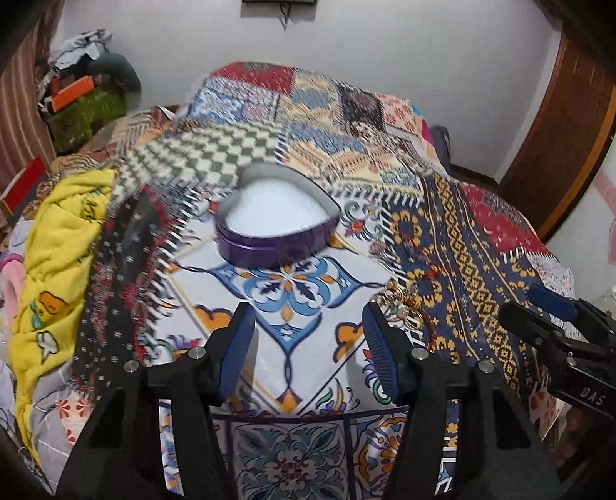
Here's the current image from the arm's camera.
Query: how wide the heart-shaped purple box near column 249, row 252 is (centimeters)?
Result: From the image, the width of the heart-shaped purple box near column 249, row 252 is estimated at 8.7 centimeters.
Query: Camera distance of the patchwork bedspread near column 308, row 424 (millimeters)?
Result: The distance from the camera to the patchwork bedspread near column 308, row 424 is 108 millimeters.
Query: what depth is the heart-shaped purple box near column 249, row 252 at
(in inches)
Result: The distance from the camera to the heart-shaped purple box near column 249, row 252 is 6.6 inches.
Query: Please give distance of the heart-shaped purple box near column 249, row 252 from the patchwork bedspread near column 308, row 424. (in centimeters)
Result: Taking depth into account, the heart-shaped purple box near column 249, row 252 and the patchwork bedspread near column 308, row 424 are 12.2 centimeters apart.
